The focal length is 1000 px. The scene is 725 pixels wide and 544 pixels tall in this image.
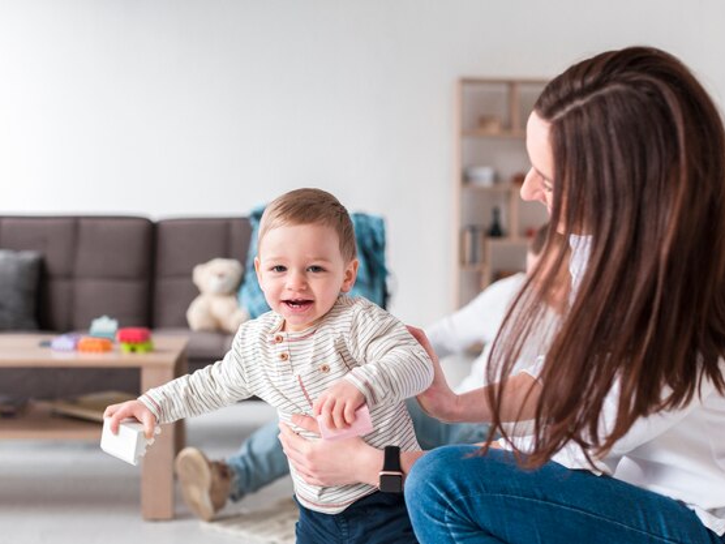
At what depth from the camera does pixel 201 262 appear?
4243 millimetres

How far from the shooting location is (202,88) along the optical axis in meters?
5.67

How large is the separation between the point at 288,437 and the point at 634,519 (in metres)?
0.52

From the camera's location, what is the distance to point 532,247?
2758 millimetres

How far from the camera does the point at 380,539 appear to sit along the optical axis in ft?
4.93

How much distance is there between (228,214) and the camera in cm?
564

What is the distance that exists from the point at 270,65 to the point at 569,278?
4602 mm

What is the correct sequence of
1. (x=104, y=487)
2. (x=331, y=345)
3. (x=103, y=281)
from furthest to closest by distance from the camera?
(x=103, y=281), (x=104, y=487), (x=331, y=345)

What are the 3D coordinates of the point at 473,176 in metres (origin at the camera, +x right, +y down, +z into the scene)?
(0.66, -0.56, 5.96)

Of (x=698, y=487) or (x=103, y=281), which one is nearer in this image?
(x=698, y=487)

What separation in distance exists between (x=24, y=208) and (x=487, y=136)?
2.68 m

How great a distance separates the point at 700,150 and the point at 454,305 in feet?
15.7

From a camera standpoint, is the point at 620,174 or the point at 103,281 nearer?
the point at 620,174

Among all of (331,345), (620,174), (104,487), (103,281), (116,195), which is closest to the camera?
(620,174)

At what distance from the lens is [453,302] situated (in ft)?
19.4

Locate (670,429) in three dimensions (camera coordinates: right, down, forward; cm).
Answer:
(41, 21, 136)

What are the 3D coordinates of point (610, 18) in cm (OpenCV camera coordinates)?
(149, -152, 605)

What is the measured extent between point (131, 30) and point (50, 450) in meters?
2.80

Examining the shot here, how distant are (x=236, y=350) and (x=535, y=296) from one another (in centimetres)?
53

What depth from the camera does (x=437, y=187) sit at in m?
5.94

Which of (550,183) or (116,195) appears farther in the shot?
(116,195)

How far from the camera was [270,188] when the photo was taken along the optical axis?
5.73 metres

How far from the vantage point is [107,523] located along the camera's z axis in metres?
2.79
